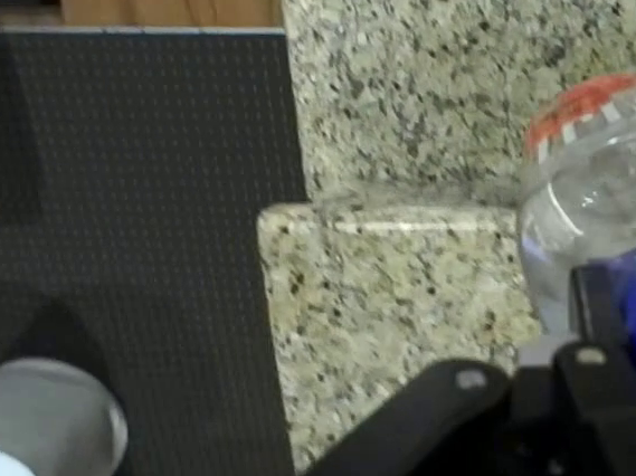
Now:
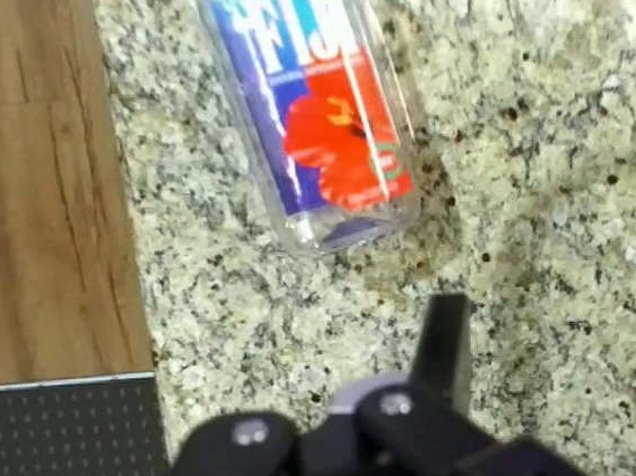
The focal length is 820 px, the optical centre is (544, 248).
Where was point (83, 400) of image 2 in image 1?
[177, 47]
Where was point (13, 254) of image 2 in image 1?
out of view
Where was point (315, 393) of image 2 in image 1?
out of view
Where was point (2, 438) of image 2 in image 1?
[112, 73]
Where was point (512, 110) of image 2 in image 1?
out of view
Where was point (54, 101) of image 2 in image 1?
out of view
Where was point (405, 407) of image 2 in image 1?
on the gripper
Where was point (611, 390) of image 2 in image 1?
out of view
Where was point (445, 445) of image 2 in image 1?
on the gripper
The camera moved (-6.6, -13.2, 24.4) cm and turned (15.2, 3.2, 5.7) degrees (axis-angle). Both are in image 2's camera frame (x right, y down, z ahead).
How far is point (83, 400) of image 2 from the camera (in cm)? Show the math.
In image 1: (177, 47)
Lens distortion: small
Without the rotation = (177, 47) rotated by (-15.2, -3.2, -5.7) degrees = (122, 305)
Parallax in y = 305 - 400 = -95 px
Pixels from centre = 305 - 248 = 57 px
Depth = (focal length · move down - pixels from centre · move ahead) / parallax = (820 · (-13.2) - 57 · 24.4) / (-95) = (-10824 - 1390.8) / (-95) = -12214.8 / (-95) = 128.6 cm
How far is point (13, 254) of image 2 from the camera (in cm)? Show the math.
In image 1: out of view, so can't triangulate
Estimated depth ≈ 125.5 cm
